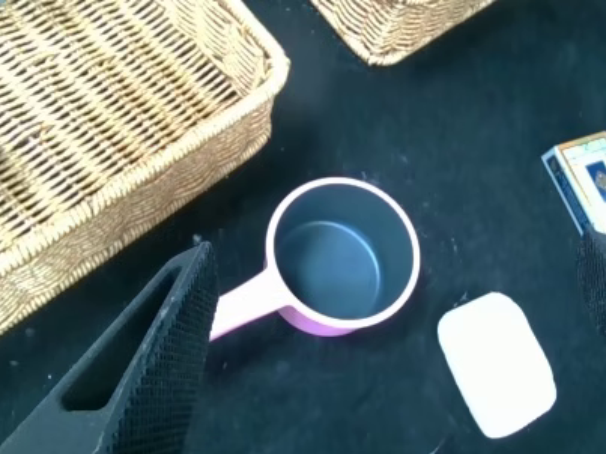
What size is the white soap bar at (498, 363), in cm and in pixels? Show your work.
Physical size ≈ 8.3 cm
Edges: (468, 303), (528, 423)
Size in the image = sqrt((528 - 468)^2 + (423 - 303)^2) = 134 px
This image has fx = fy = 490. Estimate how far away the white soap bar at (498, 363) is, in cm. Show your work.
Distance from the camera = focal length * physical size / size in the image = 490 * 8.3 / 134 = 30.4 cm
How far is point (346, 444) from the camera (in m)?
0.29
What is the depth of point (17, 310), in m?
0.25
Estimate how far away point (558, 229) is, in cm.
38.1
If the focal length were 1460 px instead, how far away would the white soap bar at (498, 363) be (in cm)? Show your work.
Distance from the camera = focal length * physical size / size in the image = 1460 * 8.3 / 134 = 90.4 cm
